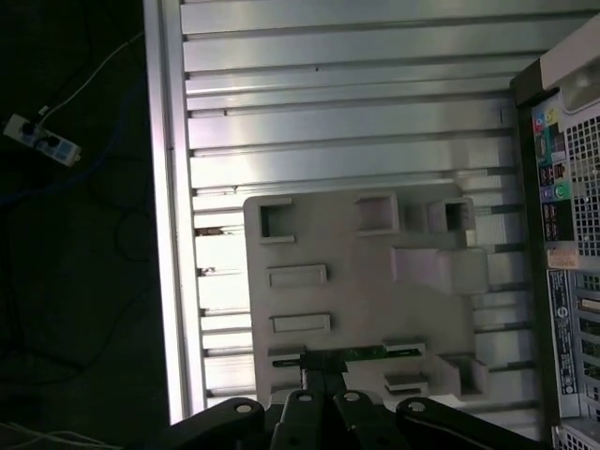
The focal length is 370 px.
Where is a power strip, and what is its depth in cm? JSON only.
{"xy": [42, 138], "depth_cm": 115.1}
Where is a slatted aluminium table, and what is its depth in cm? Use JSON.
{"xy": [356, 123], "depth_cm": 37.6}
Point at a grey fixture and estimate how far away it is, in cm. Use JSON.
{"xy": [366, 300], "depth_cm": 36.1}
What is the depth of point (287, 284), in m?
0.353
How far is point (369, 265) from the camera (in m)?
0.362
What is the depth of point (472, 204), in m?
0.331
